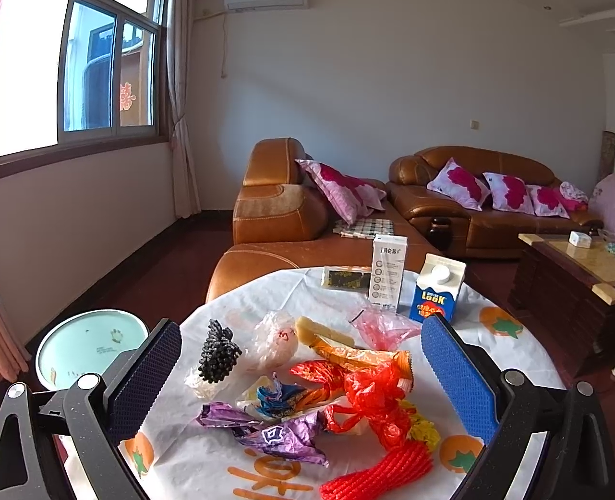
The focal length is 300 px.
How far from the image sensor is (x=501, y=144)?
258.9cm

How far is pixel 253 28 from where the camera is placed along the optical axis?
223.6cm

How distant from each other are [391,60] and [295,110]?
1.087m

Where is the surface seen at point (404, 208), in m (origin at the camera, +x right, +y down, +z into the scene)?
(0.706, -0.296, 2.051)

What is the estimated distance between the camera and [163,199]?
2.352 meters

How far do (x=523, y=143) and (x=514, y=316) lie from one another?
232.1 centimetres

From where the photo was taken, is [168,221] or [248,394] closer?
[248,394]

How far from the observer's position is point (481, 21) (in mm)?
2068

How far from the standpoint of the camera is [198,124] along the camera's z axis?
256.7 centimetres

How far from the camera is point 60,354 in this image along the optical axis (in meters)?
0.375

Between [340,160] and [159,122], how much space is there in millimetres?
1725

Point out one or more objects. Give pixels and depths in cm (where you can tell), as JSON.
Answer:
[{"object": "dark packet", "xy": [345, 278], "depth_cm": 57.1}, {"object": "red foam net", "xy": [374, 480]}, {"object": "black foam net", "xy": [216, 355]}, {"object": "wooden coffee table", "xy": [590, 271]}, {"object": "orange wrapper", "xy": [364, 355], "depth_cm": 31.5}, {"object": "purple wrapper", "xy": [283, 436], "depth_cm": 23.3}]

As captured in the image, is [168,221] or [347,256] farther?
[168,221]

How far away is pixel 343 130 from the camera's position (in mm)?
2640

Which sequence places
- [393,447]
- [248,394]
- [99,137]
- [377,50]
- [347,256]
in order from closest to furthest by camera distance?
[393,447] < [248,394] < [347,256] < [99,137] < [377,50]

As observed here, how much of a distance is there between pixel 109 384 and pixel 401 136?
2.977 meters

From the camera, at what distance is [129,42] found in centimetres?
161.5

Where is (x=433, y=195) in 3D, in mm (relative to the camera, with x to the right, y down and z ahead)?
(969, -410, 2109)
